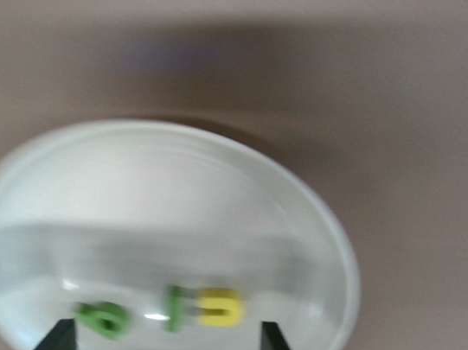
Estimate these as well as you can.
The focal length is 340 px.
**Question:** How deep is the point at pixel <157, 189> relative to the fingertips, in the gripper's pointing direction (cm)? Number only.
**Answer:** 1.1

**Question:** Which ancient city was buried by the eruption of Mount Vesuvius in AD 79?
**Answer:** Pompeii was buried by that eruption, along with nearby towns such as Herculaneum.

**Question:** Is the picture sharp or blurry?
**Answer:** It is quite blurry, with soft edges throughout.

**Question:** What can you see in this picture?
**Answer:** There is a pale rounded dish or bowl with small green and yellow pieces in it, a brownish surface beneath, and dark gripper tips at the bottom edge.

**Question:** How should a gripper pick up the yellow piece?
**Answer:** It should close gently around its sides, taking care not to bump the neighbouring green piece or press hard on the dish.

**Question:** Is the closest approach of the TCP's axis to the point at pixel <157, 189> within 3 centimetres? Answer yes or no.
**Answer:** no

